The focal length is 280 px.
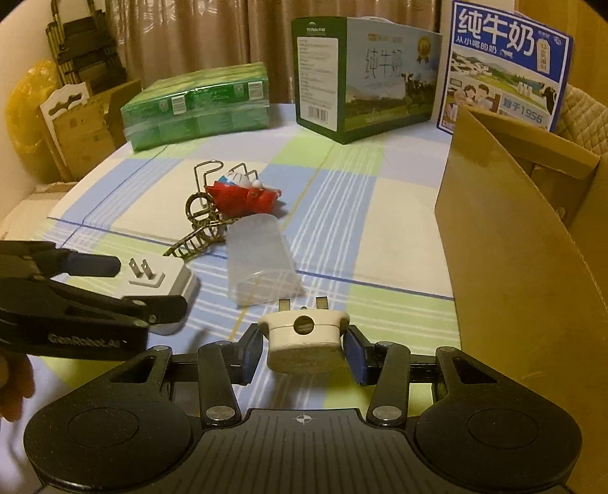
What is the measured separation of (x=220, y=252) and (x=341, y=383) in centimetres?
16.2

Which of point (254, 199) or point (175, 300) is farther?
point (254, 199)

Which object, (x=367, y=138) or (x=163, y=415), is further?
(x=367, y=138)

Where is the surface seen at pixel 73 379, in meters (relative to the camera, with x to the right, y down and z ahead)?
(-0.191, 0.096, 0.162)

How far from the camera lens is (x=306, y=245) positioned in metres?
0.264

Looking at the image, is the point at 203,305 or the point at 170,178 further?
the point at 170,178

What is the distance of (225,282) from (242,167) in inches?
7.76

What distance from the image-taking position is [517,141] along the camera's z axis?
0.665ft

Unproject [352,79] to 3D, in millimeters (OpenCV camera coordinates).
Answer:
(68, -259, 337)

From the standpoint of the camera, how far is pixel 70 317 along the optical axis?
0.280 ft

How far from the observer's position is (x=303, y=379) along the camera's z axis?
17.8 centimetres

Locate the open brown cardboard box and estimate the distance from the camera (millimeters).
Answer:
(524, 243), 112 millimeters

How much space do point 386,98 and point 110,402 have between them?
496mm

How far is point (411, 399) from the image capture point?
0.159 m

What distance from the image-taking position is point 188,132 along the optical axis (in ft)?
1.418

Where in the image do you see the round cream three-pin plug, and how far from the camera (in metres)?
(302, 338), 0.117 metres

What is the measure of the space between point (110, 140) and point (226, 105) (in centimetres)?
80.0

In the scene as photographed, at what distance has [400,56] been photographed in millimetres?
353

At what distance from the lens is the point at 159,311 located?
15.2cm
